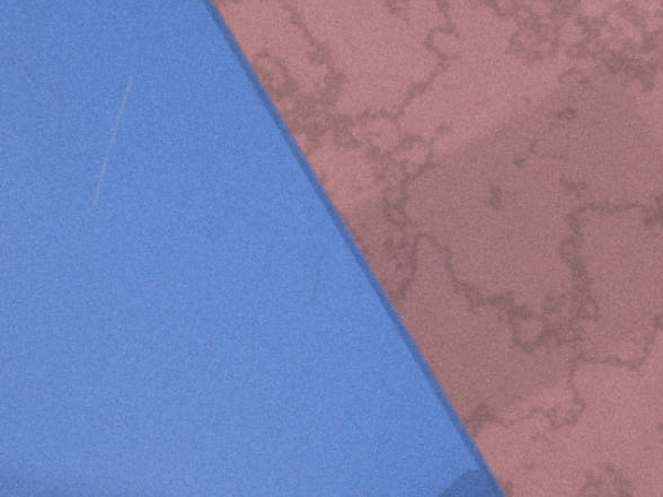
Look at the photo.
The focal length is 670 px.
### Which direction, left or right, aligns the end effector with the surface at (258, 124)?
Pretty sure it's left.

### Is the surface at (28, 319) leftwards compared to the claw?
Yes

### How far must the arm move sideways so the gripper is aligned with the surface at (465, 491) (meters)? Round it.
It's 0.04 meters to the right.

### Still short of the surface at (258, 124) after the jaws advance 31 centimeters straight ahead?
No

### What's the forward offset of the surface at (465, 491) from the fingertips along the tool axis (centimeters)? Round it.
Still 8 centimeters.

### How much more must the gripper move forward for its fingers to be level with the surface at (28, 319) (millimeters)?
About 110 millimeters, forward only.

